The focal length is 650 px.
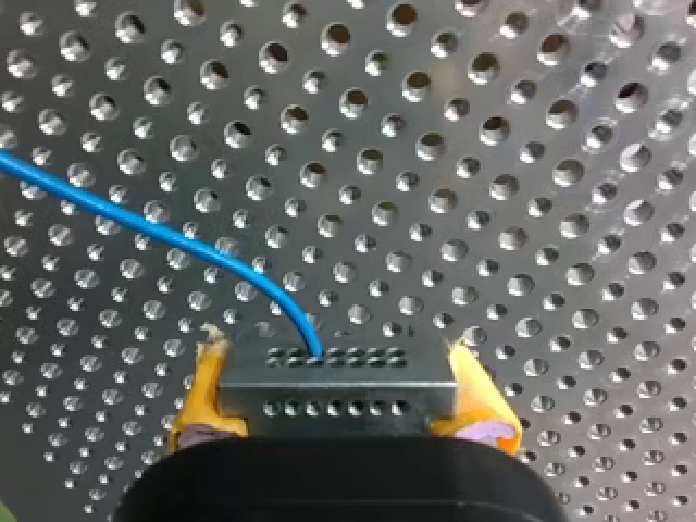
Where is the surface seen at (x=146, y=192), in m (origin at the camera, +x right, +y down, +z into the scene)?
(-0.072, -0.024, 0.232)

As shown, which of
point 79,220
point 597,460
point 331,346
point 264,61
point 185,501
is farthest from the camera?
point 597,460

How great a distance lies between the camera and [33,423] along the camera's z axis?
0.988 ft

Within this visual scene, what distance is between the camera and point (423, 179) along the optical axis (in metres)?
0.221

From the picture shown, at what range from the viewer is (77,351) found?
0.902 ft

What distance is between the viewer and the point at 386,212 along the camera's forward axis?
0.234 metres

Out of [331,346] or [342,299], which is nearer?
[331,346]

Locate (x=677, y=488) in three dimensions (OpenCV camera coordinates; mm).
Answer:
(144, 100, 290)

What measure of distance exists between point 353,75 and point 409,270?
0.243 feet

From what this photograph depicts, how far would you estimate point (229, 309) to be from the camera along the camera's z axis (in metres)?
0.258

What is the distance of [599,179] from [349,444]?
162mm

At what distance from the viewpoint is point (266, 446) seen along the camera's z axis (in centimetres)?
8.4

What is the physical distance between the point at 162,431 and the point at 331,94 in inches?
7.01

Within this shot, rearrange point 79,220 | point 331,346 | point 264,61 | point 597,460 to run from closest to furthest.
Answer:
point 331,346, point 264,61, point 79,220, point 597,460

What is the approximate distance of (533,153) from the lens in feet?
0.708

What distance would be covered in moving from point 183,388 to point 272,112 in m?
0.134

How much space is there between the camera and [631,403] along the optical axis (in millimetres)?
266

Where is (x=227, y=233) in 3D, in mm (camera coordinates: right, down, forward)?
(-44, -10, 238)

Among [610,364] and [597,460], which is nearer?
[610,364]

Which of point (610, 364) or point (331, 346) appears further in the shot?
point (610, 364)

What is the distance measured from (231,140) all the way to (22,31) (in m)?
0.072

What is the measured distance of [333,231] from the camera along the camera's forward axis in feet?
0.779

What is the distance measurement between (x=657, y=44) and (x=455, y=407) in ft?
0.450
